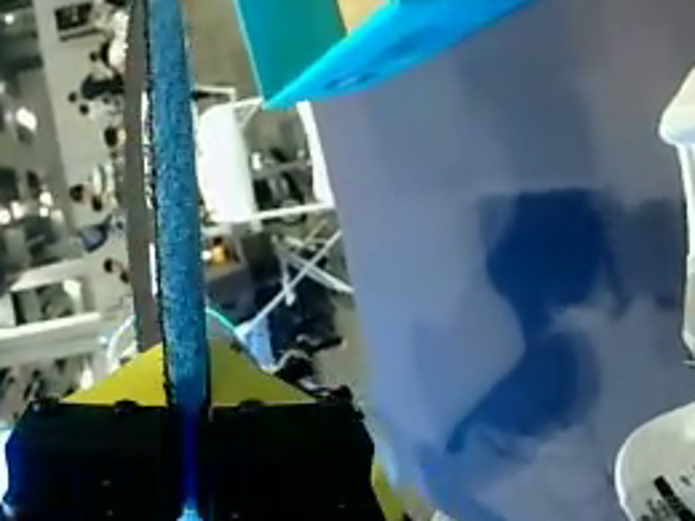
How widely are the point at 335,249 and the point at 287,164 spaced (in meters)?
0.59

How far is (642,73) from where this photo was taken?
33.4cm

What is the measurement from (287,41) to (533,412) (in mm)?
526

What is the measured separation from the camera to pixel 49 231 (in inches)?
253.73

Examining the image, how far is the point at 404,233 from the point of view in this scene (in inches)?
29.51

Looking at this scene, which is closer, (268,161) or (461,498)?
(461,498)

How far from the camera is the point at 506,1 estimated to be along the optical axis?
39.2 cm

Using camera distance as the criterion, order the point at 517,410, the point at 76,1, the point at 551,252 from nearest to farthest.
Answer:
the point at 551,252 → the point at 517,410 → the point at 76,1

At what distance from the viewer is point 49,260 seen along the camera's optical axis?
6.47m

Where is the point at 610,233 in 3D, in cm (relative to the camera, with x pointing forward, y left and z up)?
(41.3, -21.0, 1.0)

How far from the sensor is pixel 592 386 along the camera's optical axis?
18.57 inches

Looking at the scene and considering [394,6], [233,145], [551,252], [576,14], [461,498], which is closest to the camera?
[394,6]

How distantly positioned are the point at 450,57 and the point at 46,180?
702.4cm

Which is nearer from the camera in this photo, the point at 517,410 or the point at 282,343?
the point at 517,410

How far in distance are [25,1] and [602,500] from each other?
24.934 ft

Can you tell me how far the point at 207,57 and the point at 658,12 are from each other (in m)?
4.83

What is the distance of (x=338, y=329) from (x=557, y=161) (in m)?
3.17

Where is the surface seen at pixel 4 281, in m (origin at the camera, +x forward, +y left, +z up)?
(6.202, 4.267, -0.434)

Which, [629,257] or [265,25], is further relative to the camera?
[265,25]

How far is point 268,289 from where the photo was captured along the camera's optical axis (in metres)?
2.98

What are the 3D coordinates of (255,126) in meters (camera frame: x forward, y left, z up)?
(3.902, 0.651, 0.953)

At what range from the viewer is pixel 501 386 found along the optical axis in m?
0.62

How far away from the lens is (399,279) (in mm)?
801
